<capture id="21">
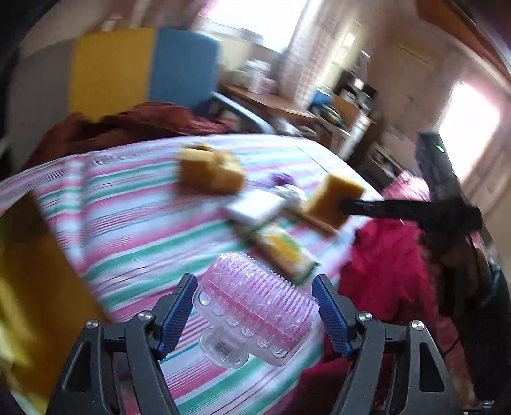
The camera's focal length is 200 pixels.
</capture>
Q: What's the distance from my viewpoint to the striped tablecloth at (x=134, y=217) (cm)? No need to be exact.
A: Approx. 25 cm
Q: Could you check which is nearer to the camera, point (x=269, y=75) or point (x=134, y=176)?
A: Point (x=134, y=176)
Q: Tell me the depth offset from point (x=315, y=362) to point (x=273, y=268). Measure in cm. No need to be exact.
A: Approx. 8 cm
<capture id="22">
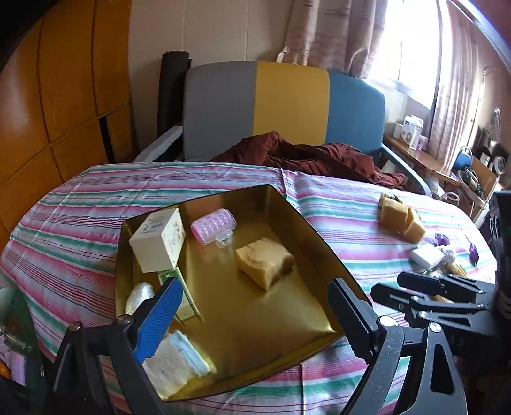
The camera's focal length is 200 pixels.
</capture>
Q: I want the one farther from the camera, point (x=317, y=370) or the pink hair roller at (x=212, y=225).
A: The pink hair roller at (x=212, y=225)
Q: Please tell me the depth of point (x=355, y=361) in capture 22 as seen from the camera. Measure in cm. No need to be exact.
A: Approx. 18 cm
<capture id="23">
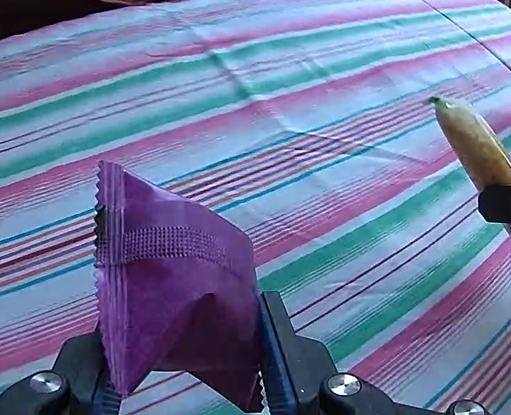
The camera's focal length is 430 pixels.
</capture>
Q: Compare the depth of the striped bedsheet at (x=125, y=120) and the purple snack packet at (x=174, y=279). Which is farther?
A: The striped bedsheet
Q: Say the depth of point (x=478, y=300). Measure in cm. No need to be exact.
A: Approx. 23 cm
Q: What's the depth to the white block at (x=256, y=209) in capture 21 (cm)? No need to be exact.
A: Approx. 31 cm
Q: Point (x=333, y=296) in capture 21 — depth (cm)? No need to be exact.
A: Approx. 9 cm
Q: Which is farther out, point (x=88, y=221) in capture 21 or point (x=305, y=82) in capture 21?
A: Point (x=305, y=82) in capture 21
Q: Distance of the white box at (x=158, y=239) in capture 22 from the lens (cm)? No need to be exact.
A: Approx. 22 cm
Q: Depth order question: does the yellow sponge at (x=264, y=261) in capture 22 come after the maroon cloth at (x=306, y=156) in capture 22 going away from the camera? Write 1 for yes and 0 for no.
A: 0
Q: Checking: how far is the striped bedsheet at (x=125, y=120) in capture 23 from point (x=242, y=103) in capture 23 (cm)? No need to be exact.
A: Approx. 8 cm
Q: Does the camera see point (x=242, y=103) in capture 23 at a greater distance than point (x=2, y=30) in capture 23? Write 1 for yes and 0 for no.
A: 0
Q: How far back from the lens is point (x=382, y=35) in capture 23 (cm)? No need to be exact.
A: Approx. 40 cm
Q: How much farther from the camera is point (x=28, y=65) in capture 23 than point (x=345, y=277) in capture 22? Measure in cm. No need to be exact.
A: 7 cm
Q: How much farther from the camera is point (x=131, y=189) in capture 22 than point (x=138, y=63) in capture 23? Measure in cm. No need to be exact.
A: 12 cm
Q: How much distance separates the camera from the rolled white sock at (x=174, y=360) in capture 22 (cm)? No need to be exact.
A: Approx. 14 cm
